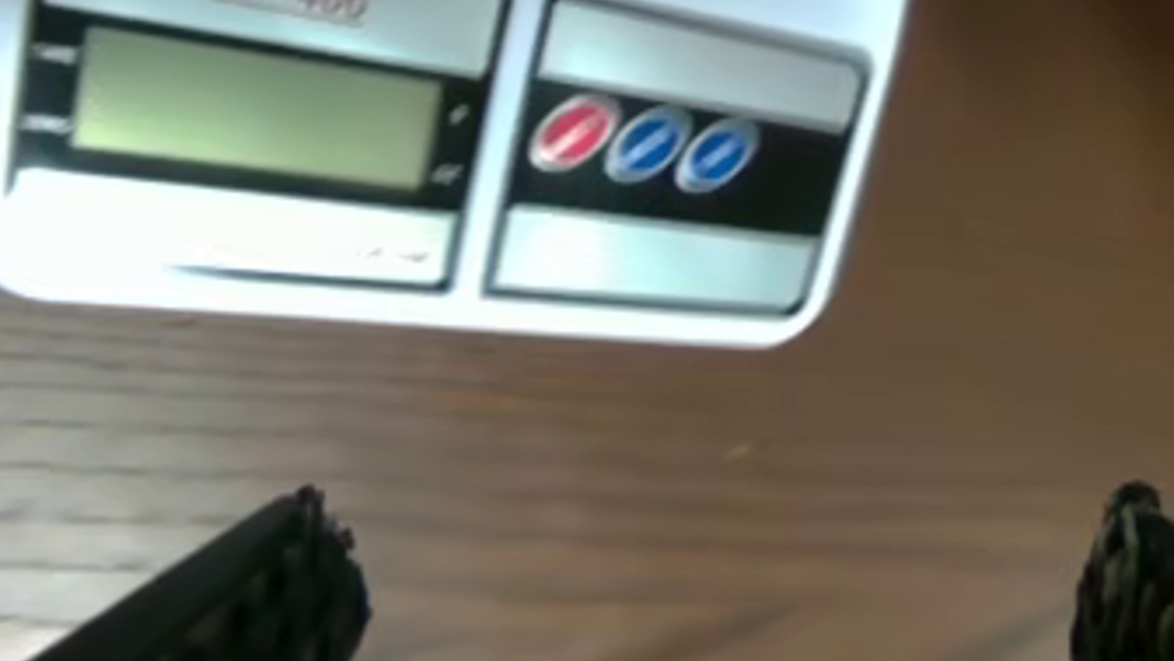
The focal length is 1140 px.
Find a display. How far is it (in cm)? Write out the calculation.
Pixel: (179, 99)
Opposite edges: (78, 86), (430, 140)
Apparent size = √((430 - 78)² + (140 - 86)²) = 356 px
Real size ≈ 5.2 cm
Depth = focal length · real size / apparent size = 1140 · 5.2 / 356 = 16.7 cm
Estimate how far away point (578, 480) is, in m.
0.232
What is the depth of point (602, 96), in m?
0.200
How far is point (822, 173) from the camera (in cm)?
22.6
